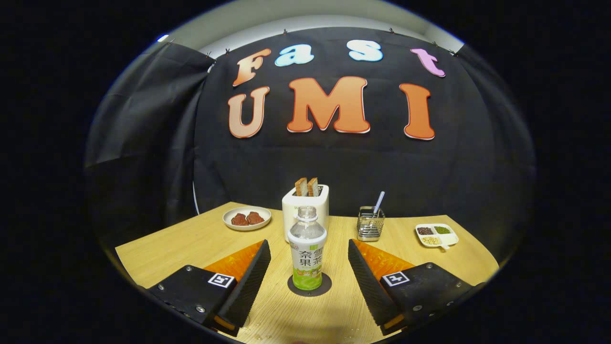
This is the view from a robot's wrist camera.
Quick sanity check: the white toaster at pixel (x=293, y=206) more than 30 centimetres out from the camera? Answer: yep
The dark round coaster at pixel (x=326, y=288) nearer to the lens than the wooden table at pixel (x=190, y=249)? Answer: yep
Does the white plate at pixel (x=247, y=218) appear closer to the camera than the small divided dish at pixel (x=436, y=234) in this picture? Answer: nope
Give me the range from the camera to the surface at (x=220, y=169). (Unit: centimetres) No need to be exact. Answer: 88 centimetres
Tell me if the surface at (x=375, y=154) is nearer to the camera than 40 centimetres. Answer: nope
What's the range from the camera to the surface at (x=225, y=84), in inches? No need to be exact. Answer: 32 inches
